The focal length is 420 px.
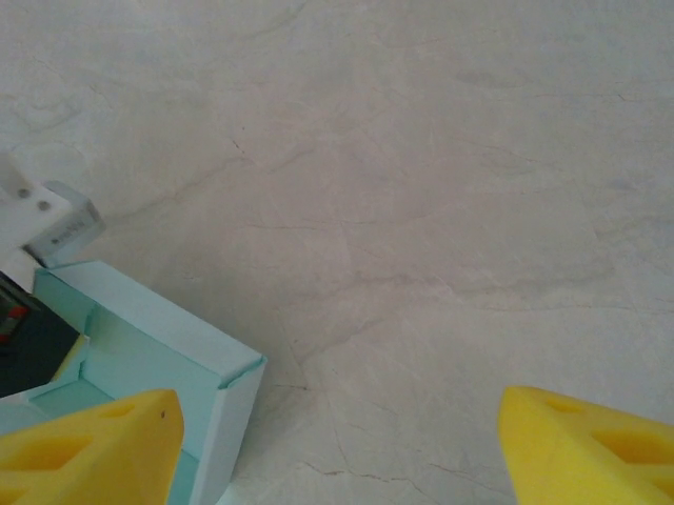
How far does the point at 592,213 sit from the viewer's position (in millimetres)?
251

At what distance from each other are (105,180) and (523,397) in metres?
0.391

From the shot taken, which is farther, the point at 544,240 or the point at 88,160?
the point at 88,160

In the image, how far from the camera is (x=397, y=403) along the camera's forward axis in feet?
0.839

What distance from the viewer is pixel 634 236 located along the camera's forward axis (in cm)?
24.1

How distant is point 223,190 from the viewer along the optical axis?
333mm

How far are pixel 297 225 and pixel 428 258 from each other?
0.098 meters

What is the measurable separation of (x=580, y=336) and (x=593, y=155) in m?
0.114

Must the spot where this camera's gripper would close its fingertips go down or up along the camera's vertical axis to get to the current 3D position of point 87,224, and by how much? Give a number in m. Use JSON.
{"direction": "up", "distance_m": 0.052}

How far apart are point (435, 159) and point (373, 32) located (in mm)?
126

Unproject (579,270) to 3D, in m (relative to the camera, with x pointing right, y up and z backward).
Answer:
(0.148, -0.010, -0.245)

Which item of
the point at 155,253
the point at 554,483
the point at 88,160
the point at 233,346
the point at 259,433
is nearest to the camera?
the point at 554,483

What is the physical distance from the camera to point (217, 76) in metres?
0.366

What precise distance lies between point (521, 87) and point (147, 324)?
285mm

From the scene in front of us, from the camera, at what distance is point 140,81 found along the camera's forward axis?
39.2 centimetres

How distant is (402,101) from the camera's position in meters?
0.307

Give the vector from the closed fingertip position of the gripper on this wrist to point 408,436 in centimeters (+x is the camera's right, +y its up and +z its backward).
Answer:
(4.5, -7.5, -15.7)

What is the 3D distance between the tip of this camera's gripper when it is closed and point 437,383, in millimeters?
177

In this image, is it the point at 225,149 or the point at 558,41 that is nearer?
the point at 558,41

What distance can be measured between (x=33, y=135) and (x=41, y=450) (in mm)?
457

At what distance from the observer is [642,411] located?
0.720ft

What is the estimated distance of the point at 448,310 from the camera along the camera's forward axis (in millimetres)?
261

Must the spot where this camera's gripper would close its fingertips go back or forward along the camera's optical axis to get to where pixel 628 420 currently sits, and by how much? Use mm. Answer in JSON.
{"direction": "back", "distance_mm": 20}

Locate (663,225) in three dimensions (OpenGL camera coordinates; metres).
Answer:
(0.193, 0.016, -0.238)

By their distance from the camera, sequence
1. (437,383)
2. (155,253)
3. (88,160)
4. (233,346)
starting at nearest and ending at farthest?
(233,346) < (437,383) < (155,253) < (88,160)

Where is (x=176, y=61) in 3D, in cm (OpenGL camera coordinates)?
(-14.6, 18.1, -38.5)

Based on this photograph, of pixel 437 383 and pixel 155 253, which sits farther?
pixel 155 253
